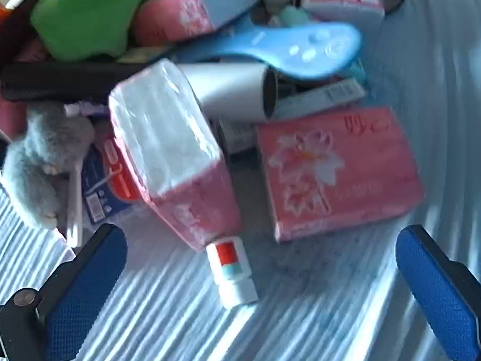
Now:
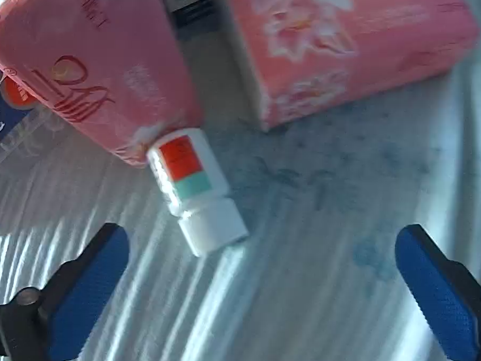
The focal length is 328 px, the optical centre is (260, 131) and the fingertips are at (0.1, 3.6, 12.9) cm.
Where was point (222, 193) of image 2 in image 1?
[247, 275]
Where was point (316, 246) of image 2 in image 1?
[296, 312]
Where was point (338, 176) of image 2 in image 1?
[318, 274]
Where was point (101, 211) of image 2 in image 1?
[168, 272]
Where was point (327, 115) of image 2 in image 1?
[317, 237]
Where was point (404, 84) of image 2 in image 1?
[369, 223]
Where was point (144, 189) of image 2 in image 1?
[198, 263]
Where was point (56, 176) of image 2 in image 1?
[138, 244]
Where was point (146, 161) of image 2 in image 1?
[205, 250]
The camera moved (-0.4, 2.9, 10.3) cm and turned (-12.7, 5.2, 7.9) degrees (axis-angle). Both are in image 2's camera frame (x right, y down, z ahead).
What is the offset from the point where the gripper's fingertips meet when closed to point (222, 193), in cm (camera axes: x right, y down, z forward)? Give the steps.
Same point in image 1: (247, 275)
Lens distortion: noticeable, but triangulation still works here
Without the rotation = (247, 275) rotated by (12.7, -5.2, -7.9) degrees = (233, 198)
Shift in x = 233 - 222 = 11 px
Pixels from centre = 233 - 260 = -27 px
Depth = (focal length * move right - pixels from centre * move ahead) / shift = (328 * (-0.4) - (-27) * 10.3) / 11 = (-131.2 - (-278.1)) / 11 = 146.9 / 11 = 13.4 cm
Right of the camera = (x - centre x) * depth / focal length = (222 - 260) * 13.4 / 328 = -1.6 cm
Down from the camera = (y - centre y) * depth / focal length = (193 - 131) * 13.4 / 328 = 2.5 cm
Offset = (right, down, depth) - fingertips = (-1.6, 2.5, 13.4) - (0.1, 3.6, 12.9) = (-1.7, -1.1, 0.5) cm
Would closing now pinch that exact spot? maybe
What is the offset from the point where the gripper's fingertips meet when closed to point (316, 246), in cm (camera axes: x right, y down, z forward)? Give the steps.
Same point in image 1: (296, 312)
Lens distortion: too large to triangulate
Depth by eye: about 13.8 cm
Right of the camera: about 2.5 cm
Down from the camera: about 5.1 cm
Offset = (right, down, depth) - fingertips = (2.5, 5.1, 13.8) - (0.1, 3.6, 12.9) = (2.4, 1.5, 0.9) cm
Would closing now pinch that exact spot? maybe
